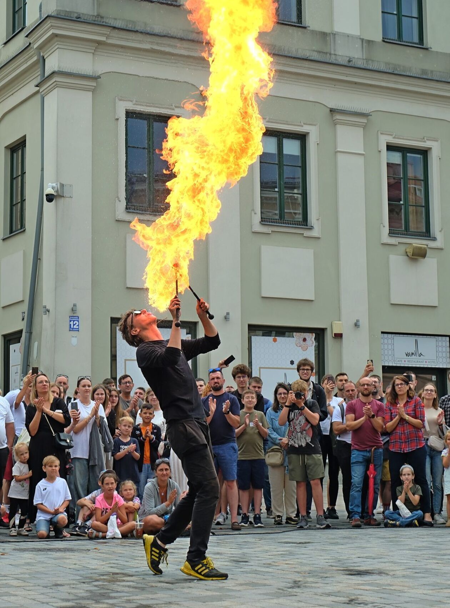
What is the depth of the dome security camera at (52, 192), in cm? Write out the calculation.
Endpoints: (51, 183), (50, 203)
Physical span ≈ 33.1 cm
Span in pixels = √((51 - 50)² + (203 - 183)²) = 20 px
Focal length ≈ 980 px
Depth = focal length × physical span / span in pixels = 980 × 33.1 / 20 = 1621.9 cm
